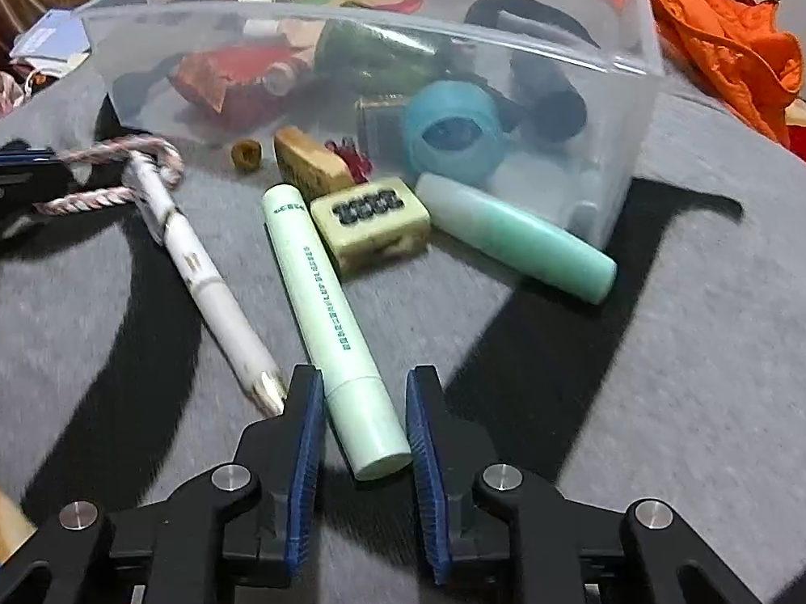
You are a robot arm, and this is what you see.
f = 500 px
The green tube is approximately 1.6 centimeters in width.
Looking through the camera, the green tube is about 13.5 centimeters away.
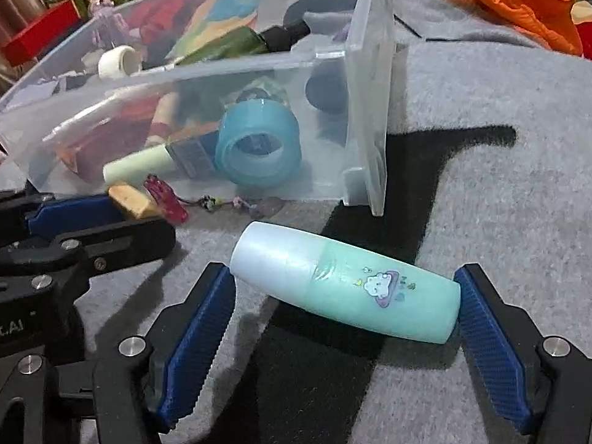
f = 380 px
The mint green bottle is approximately 2.3 centimeters in width.
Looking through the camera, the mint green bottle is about 10.6 centimeters away.
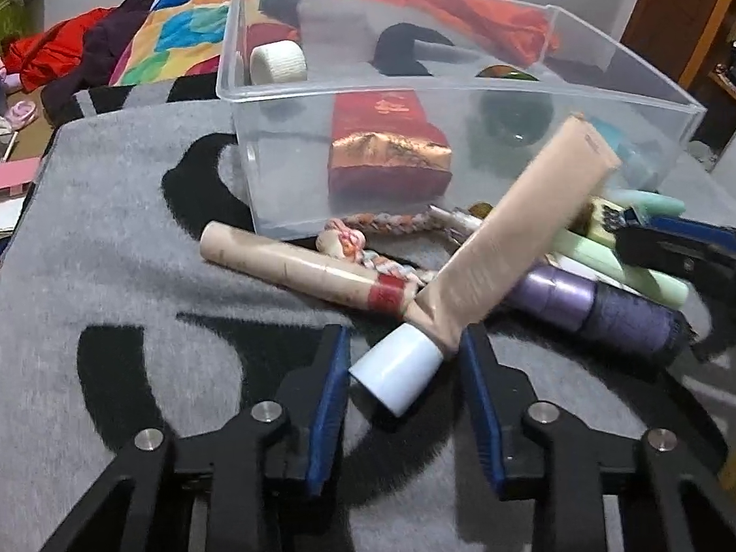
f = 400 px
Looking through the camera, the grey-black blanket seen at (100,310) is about 12.2 centimeters away.
